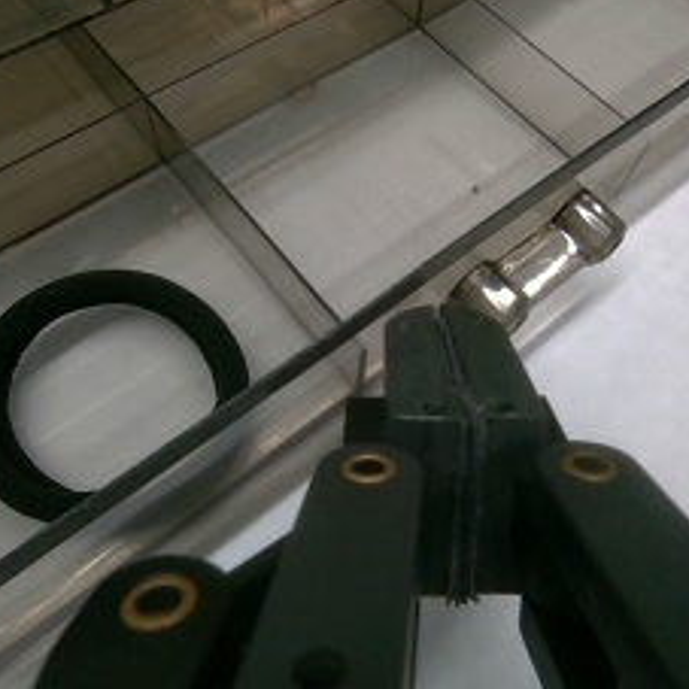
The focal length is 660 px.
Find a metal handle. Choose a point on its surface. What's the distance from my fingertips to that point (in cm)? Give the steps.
Where the fingertips would meet: at (424, 368), depth ~ 11.4 cm
Metal handle: at (575, 241), depth ~ 11.8 cm
Forward = object depth - fingertip depth = 11.8 - 11.4 = 0.4 cm
Right of the fingertips ~ 2.8 cm
Down from the fingertips ~ -2.3 cm
Straight-line distance = sqrt(forward**2 + right**2 + down**2) = sqrt(0.4**2 + 2.8**2 + (-2.3)**2) = 3.6 cm
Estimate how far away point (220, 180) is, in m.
0.14
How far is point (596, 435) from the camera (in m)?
0.12
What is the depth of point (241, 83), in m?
0.14
